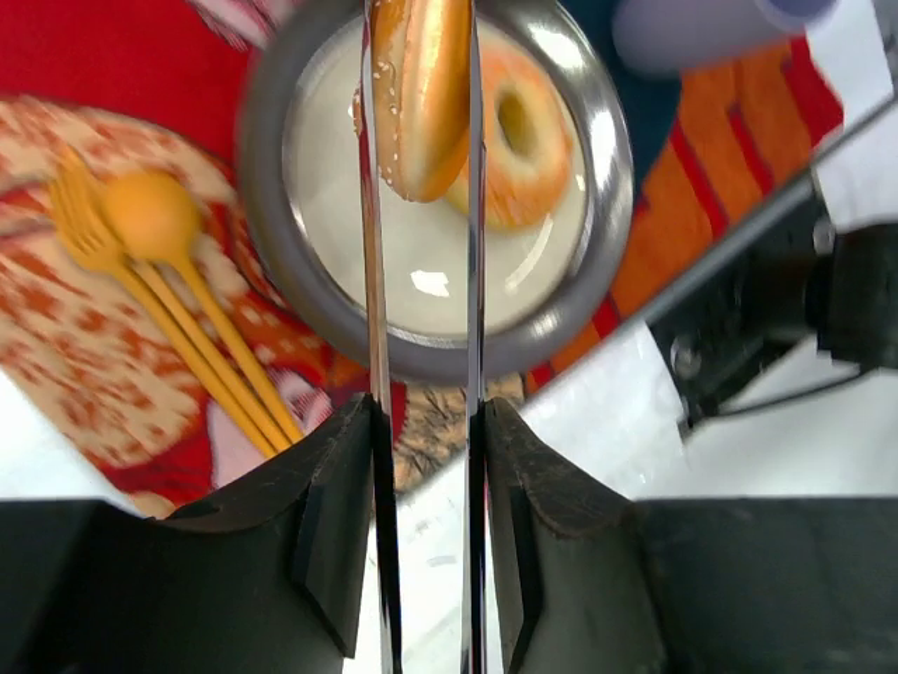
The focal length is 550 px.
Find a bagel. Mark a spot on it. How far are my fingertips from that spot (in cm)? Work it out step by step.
Where the fingertips would meet: pixel (431, 404), depth ~ 14.9 cm
Bagel: pixel (528, 139), depth ~ 29.6 cm
Ahead = object depth - fingertip depth = 29.6 - 14.9 = 14.7 cm
Right of the fingertips ~ 4.7 cm
Down from the fingertips ~ -12.7 cm
Straight-line distance = sqrt(ahead**2 + right**2 + down**2) = sqrt(14.7**2 + 4.7**2 + (-12.7)**2) = 20.0 cm
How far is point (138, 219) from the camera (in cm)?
24.4
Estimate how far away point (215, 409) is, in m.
0.278
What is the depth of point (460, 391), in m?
0.330
